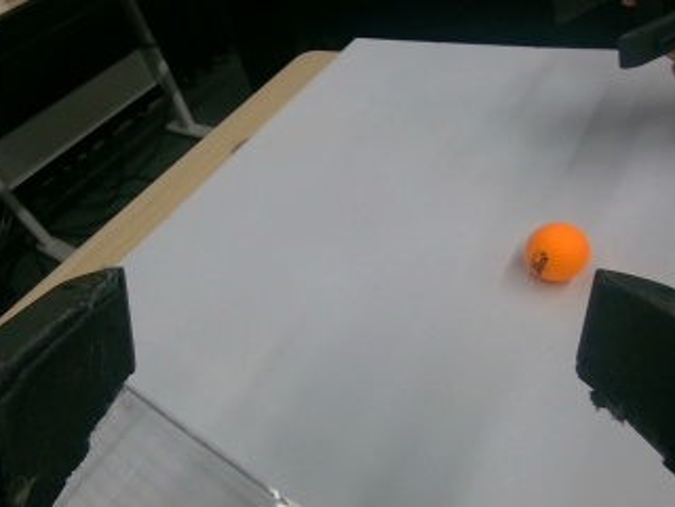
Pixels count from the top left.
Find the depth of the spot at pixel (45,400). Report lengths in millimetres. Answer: 58
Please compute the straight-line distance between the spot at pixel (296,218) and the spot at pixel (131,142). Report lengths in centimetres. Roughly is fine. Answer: 185
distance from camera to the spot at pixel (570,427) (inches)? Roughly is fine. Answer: 11
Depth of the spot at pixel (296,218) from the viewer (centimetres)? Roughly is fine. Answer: 43
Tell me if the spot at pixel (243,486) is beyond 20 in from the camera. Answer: Nope
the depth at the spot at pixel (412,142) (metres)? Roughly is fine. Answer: 0.48
